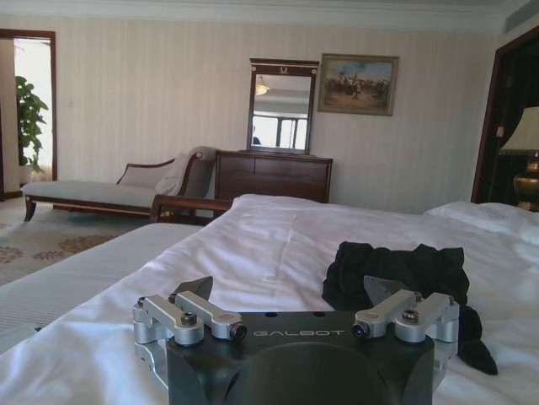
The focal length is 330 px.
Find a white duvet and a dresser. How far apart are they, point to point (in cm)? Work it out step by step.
White duvet: pixel (268, 252), depth ~ 75.6 cm
Dresser: pixel (244, 172), depth ~ 325.4 cm
Difference in the image plane ~ 50.9 cm
Depth difference = 325.4 - 75.6 = 249.8 cm
Distance = sqrt(difference in the image plane**2 + depth difference**2) = sqrt(50.9**2 + 249.8**2) = 254.9 cm
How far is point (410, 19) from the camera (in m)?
3.34
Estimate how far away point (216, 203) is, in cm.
182.2
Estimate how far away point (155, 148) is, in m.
3.80
